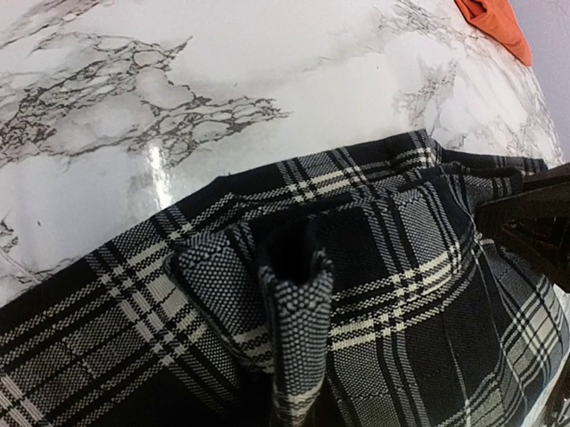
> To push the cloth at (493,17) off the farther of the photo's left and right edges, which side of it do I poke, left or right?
right
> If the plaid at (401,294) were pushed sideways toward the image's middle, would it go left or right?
left
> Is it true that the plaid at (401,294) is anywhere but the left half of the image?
yes
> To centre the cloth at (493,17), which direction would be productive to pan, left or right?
right
